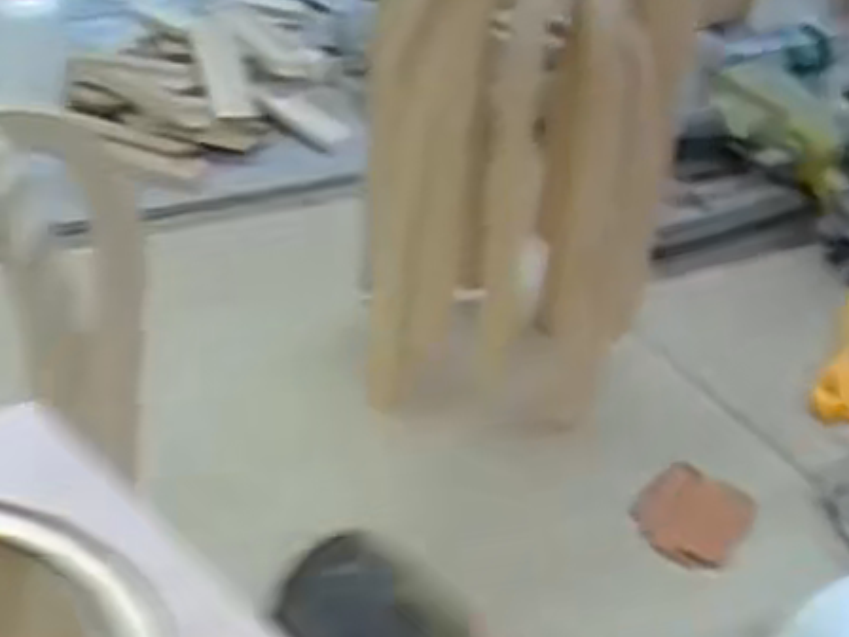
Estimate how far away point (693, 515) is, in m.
0.702
